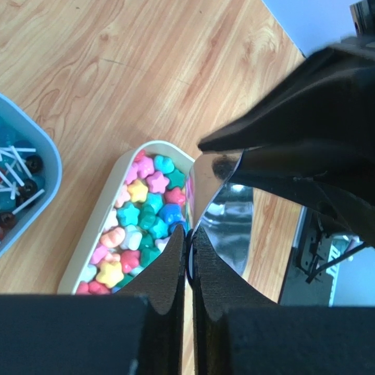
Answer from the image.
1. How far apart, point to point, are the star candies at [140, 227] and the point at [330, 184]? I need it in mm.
Close to 229 mm.
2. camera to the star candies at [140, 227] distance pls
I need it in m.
It's 0.325 m away.
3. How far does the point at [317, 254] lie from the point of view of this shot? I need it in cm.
52.8 cm from the camera.
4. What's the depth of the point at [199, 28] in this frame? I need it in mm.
It's roughly 433 mm from the lens.
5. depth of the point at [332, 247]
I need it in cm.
The point at [332, 247] sits about 55.6 cm away.
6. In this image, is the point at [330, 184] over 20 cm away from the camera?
no
